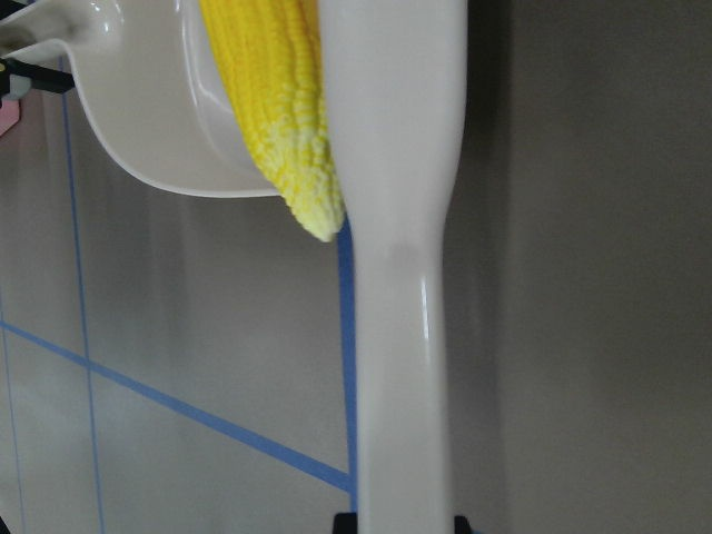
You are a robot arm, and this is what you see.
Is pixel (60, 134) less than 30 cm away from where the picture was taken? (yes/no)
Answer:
no
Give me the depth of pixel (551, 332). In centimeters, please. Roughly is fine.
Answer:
18 cm.
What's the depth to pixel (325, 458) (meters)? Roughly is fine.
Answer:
I'd estimate 0.28 m.
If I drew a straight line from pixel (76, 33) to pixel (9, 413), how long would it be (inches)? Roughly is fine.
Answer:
I get 31 in.
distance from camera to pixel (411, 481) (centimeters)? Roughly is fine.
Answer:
Pixel (411, 481) sits about 12 cm away.
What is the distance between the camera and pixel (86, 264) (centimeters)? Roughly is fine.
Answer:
I'd say 52 cm.
